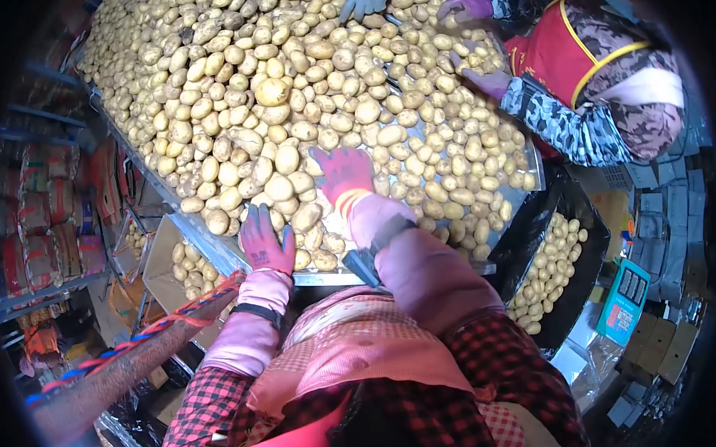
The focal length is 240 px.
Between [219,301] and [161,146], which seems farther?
[161,146]

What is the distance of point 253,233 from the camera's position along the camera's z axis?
1.467 ft

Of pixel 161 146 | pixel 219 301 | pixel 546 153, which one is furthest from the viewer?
pixel 546 153

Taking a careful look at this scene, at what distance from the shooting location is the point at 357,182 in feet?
1.326

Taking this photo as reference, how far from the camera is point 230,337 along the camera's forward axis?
0.293 m

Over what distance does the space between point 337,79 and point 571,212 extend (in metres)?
0.792

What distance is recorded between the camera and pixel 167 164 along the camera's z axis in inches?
16.54

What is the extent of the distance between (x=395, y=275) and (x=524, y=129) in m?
0.551

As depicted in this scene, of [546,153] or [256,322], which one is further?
[546,153]

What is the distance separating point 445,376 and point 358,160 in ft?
1.176

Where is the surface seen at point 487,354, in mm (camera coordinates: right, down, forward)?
(127, 126, 186)

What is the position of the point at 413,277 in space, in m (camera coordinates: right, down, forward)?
(0.071, 0.068, 0.299)

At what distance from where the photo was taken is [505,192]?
550mm

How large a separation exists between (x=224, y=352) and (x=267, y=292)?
14.1 centimetres

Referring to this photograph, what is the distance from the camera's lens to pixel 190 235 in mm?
480

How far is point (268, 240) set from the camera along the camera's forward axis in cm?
44.4

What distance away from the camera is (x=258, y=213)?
0.449m

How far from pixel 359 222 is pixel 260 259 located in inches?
8.62

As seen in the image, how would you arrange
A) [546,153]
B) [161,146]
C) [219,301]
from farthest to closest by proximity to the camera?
[546,153], [161,146], [219,301]

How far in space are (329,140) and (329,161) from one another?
0.080m

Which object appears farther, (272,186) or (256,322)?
(272,186)

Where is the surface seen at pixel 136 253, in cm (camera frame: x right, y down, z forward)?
(-88.1, 10.9, 65.5)

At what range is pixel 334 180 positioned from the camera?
1.324 ft
